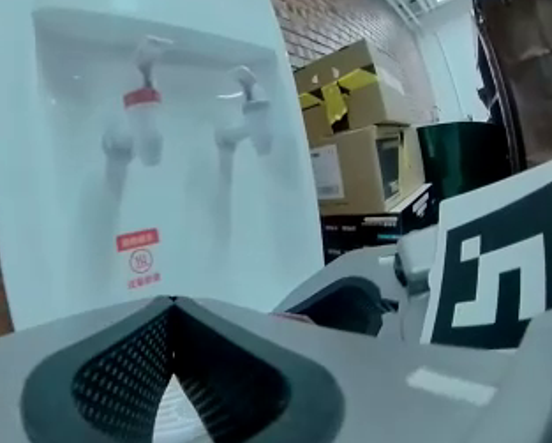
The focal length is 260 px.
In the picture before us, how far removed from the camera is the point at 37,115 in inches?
3.89

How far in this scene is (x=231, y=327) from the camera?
0.294 ft

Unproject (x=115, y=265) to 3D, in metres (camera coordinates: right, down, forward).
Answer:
(-0.109, 0.036, 0.167)

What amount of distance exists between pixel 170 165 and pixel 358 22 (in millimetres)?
2275

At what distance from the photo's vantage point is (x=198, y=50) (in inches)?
8.08

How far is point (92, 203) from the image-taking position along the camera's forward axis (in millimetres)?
151

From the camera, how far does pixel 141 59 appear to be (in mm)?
123

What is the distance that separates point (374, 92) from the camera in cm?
67.8

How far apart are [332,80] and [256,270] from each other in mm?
652

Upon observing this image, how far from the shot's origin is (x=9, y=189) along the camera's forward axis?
0.091 metres

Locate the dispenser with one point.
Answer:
[136, 159]

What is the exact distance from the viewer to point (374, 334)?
0.153 meters

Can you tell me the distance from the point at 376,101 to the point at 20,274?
2.570 ft

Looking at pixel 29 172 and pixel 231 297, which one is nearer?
pixel 29 172

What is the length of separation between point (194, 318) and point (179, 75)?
8.04 inches

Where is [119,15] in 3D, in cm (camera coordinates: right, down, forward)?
(-9.6, -14.1, 12.5)

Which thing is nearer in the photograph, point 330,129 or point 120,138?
point 120,138

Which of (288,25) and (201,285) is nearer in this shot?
(201,285)
